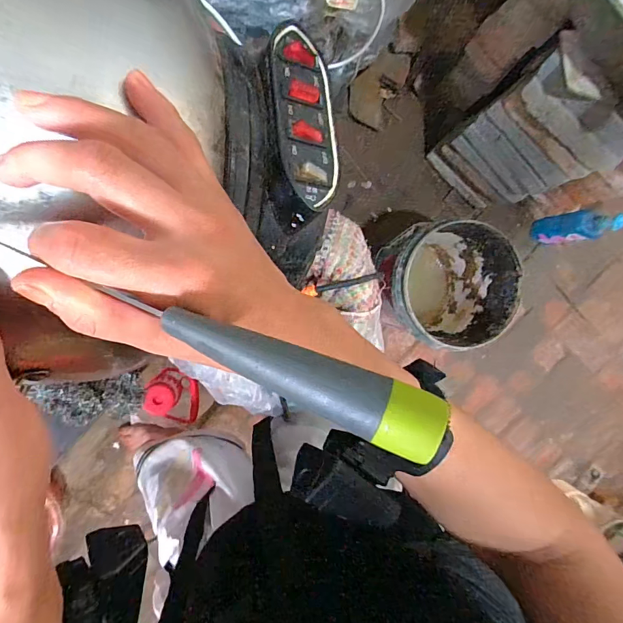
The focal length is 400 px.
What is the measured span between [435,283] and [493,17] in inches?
26.31

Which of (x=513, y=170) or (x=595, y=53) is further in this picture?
(x=513, y=170)

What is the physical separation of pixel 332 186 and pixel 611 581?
0.269 meters

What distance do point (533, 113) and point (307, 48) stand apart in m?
0.760

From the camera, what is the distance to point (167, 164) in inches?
6.26

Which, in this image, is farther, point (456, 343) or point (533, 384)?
point (533, 384)

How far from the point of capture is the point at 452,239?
1125 millimetres

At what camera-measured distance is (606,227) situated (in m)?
1.168

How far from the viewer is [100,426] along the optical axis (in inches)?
44.37

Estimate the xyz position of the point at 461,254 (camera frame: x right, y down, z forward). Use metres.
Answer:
(0.404, -0.155, 1.114)

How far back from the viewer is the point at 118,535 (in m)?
0.233

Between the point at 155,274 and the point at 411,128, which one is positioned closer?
the point at 155,274

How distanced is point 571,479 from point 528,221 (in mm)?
904

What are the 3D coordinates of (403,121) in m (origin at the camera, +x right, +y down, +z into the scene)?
(0.275, -0.571, 1.228)

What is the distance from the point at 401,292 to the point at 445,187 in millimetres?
520

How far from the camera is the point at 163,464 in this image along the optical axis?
0.672m

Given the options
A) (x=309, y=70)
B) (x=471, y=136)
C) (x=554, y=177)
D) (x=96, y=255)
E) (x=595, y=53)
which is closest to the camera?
(x=96, y=255)

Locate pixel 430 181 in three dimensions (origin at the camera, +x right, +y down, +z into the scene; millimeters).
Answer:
(362, -397, 1252)

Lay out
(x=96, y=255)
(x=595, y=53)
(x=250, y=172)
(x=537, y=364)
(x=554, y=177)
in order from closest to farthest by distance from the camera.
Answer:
1. (x=96, y=255)
2. (x=250, y=172)
3. (x=595, y=53)
4. (x=554, y=177)
5. (x=537, y=364)

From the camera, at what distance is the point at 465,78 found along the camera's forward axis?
42.83 inches

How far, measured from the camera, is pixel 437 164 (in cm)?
125.7

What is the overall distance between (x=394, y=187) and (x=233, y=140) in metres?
1.105

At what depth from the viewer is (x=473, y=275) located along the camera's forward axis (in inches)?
43.66
